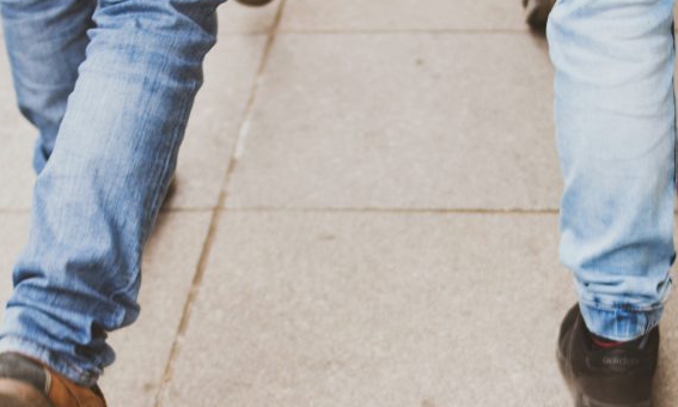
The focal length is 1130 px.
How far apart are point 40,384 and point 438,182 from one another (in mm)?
1246

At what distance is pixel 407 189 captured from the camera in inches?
107

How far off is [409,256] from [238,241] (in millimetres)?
400

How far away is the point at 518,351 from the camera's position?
2272 mm

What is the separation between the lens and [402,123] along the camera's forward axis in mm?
2903

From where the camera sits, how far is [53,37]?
2230 millimetres

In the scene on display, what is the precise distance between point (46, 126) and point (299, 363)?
0.71 meters

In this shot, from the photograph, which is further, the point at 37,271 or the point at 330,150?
the point at 330,150

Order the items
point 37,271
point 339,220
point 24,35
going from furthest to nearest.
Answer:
1. point 339,220
2. point 24,35
3. point 37,271

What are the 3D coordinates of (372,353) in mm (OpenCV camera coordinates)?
(68, 306, 2299)

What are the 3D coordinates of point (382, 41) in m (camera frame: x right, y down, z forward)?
(0.12, -0.46, 3.21)

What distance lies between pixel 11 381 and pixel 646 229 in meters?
1.02

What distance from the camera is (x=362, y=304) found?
7.92ft

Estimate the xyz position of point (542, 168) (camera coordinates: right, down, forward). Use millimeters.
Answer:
(492, -85, 2727)

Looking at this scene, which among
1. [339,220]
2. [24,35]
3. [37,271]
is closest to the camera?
[37,271]

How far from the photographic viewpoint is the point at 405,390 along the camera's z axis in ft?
7.25

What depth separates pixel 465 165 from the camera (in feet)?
9.04

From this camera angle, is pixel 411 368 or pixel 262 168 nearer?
pixel 411 368

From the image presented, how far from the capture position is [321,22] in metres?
3.32

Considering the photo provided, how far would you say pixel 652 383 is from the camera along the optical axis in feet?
6.85

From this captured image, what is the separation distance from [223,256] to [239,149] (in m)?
0.40

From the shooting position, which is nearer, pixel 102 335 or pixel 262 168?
pixel 102 335

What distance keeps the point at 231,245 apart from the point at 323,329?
359 mm
